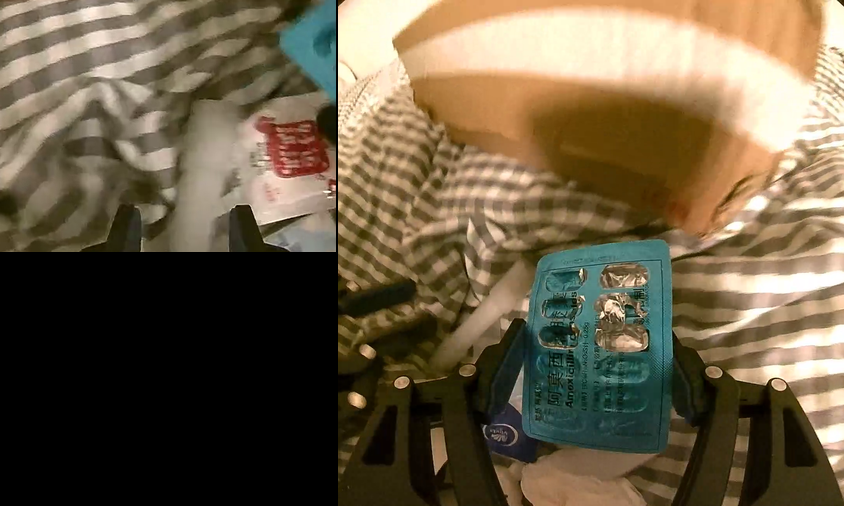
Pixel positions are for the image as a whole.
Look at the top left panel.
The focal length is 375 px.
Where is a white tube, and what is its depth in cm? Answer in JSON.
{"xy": [195, 208], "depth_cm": 18.5}
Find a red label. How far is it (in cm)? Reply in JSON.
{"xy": [288, 160], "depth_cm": 20.0}
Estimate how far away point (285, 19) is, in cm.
22.3
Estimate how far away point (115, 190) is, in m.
0.171
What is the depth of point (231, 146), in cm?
19.8
